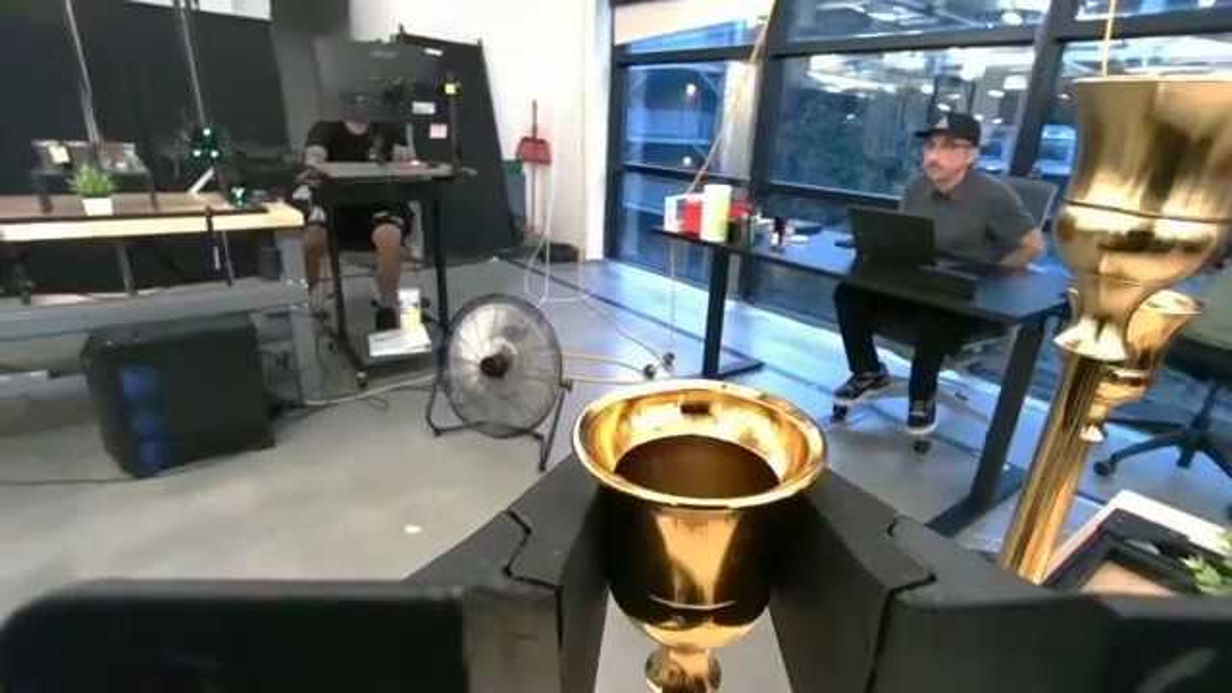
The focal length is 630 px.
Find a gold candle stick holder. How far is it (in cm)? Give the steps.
Position in the image: (699, 451)
Opposite edges: (684, 382), (745, 633)
Size in the image = sqrt((745 - 684)**2 + (633 - 382)**2) = 258 px
Actual size ~ 3.9 cm
Depth = focal length * actual size / size in the image = 630 * 3.9 / 258 = 9.5 cm
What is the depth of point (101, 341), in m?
2.06
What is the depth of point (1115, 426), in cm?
289.0
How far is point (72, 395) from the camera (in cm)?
270.5
